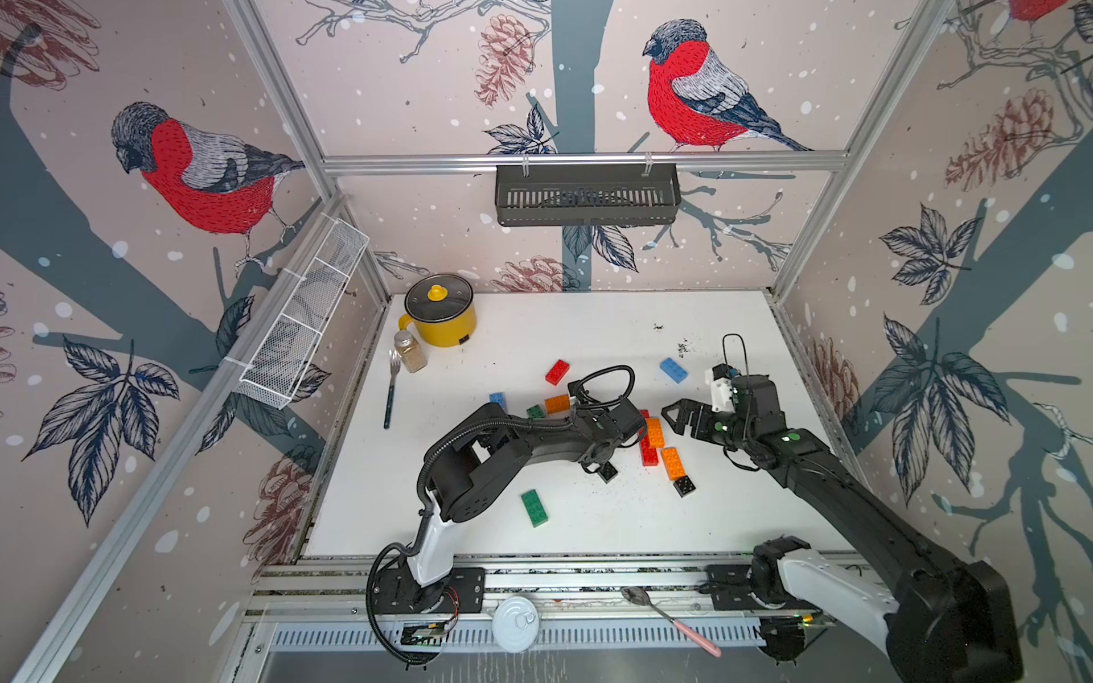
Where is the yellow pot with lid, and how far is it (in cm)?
(440, 306), 113.4 cm
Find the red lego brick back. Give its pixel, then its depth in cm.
(558, 371), 103.2 cm
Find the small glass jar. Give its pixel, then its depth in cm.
(413, 356), 101.6 cm
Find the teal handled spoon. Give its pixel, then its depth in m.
(394, 359), 1.071 m
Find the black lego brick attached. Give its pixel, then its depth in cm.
(684, 486), 85.1 cm
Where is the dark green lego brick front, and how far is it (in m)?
(537, 515), 0.822 m
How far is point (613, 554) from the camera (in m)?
0.806
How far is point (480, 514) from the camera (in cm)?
53.2
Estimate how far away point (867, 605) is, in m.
0.498
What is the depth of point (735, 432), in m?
0.691
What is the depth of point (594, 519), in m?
0.833
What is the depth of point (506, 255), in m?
1.173
